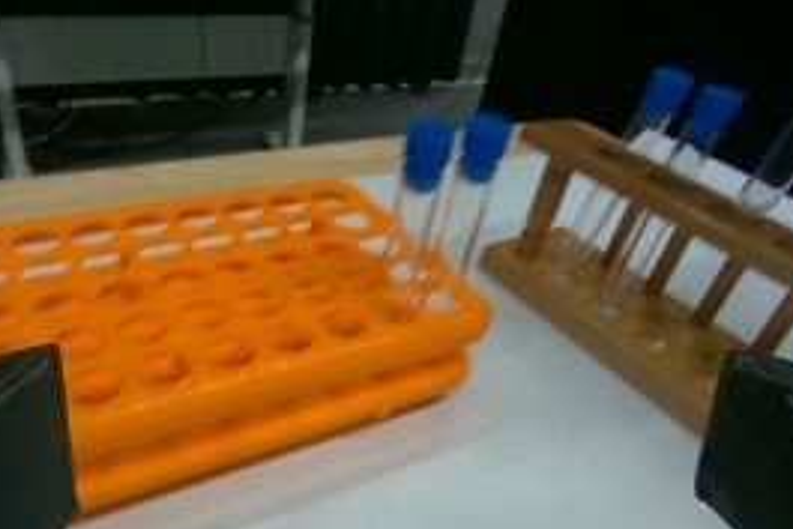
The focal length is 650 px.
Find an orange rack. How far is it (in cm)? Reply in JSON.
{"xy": [240, 345], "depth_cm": 22.5}
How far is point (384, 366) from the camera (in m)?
0.240
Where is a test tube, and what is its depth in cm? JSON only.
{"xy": [668, 85], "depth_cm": 27.3}
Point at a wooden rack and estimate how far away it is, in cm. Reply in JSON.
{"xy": [659, 345], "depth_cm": 31.4}
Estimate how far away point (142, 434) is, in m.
0.200
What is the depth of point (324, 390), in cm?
24.1
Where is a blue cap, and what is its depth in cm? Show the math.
Pixel: (432, 132)
Opposite edges: (429, 121), (429, 189)
Size in the image = 189 - 121 = 68 px
Real size: about 2.1 cm
Distance from the camera = focal length * real size / size in the image = 650 * 2.1 / 68 = 20.1 cm
